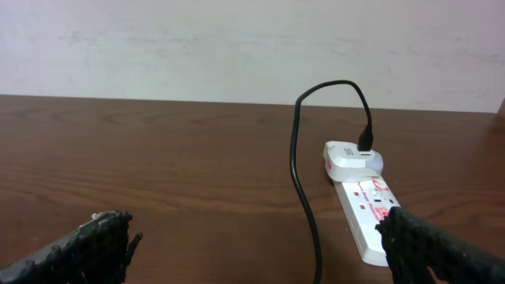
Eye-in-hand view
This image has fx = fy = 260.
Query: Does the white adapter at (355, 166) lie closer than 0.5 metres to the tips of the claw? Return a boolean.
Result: True
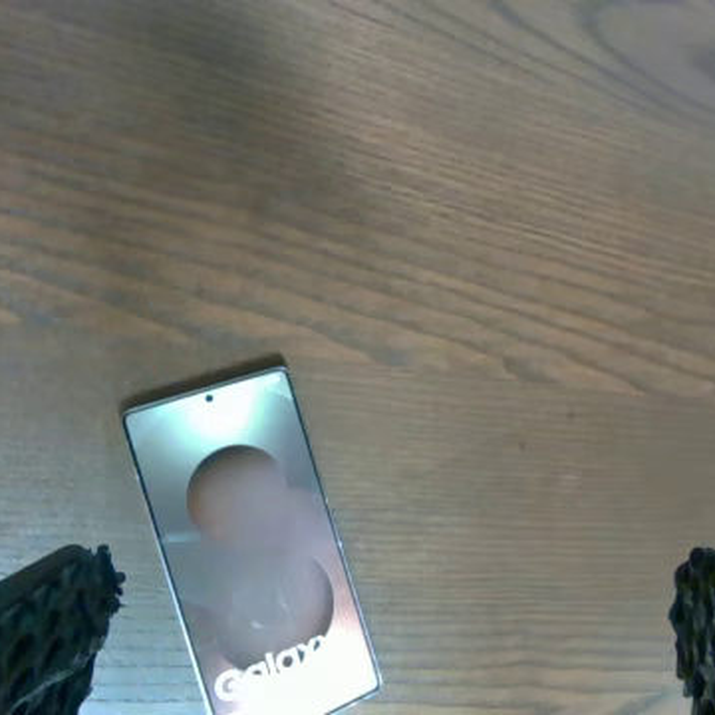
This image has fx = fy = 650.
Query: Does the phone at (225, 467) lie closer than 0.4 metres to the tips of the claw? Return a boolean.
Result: True
